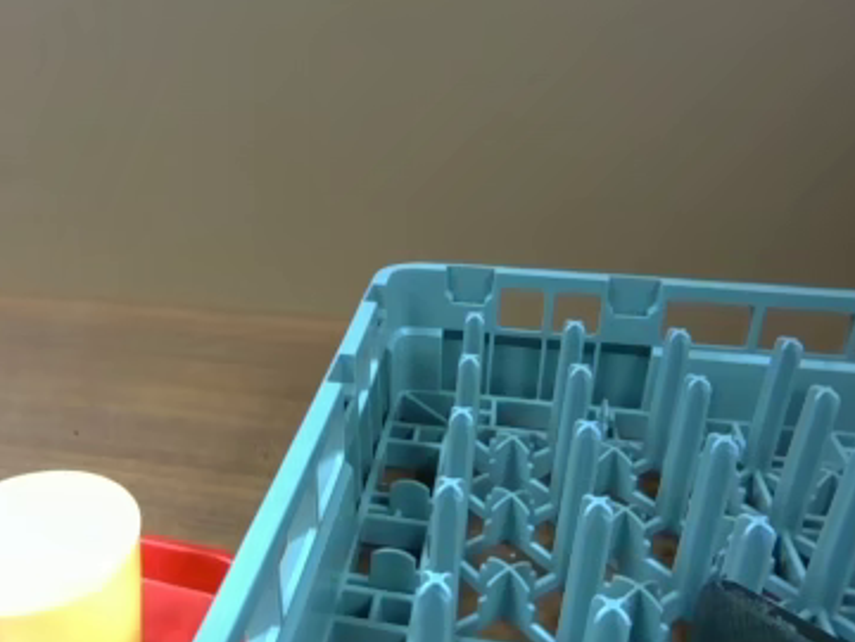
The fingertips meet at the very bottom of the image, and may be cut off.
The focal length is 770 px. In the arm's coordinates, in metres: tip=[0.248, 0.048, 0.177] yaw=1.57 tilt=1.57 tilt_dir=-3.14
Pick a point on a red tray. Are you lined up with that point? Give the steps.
Red tray: at (184, 569)
Going straight down, the gripper lands: below the image
Offset right in the image ≈ -0.070 m
Offset up in the image ≈ 0.217 m
Image right, in the arm's axes = (cos(yaw), sin(yaw)) = (cos(1.57), sin(1.57)) = (0.001, 1.000)
Image up, in the arm's axes = (-sin(yaw), cos(yaw)) = (-1.000, 0.001)
Move = offset right × image right + offset up × image up = -0.070 × (0.001, 1.000) + 0.217 × (-1.000, 0.001) = (-0.217, -0.070) m
Goal = tip + move = (0.248, 0.048) + (-0.217, -0.070) = (0.031, -0.022) m
Length of the move = √((-0.217)² + (-0.070)²) = 0.228 m
Lined up (within 0.02 m)? 0.228 ≥ 0.02, so no
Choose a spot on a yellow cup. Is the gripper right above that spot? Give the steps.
Yellow cup: at (32, 548)
Going straight down, the gripper lands: below the image
Offset right in the image ≈ -0.106 m
Offset up in the image ≈ 0.144 m
Image right, in the arm's axes = (cos(yaw), sin(yaw)) = (cos(1.57), sin(1.57)) = (0.001, 1.000)
Image up, in the arm's axes = (-sin(yaw), cos(yaw)) = (-1.000, 0.001)
Move = offset right × image right + offset up × image up = -0.106 × (0.001, 1.000) + 0.144 × (-1.000, 0.001) = (-0.144, -0.106) m
Goal = tip + move = (0.248, 0.048) + (-0.144, -0.106) = (0.104, -0.058) m
Length of the move = √((-0.144)² + (-0.106)²) = 0.179 m
Lined up (within 0.02 m)? 0.179 ≥ 0.02, so no
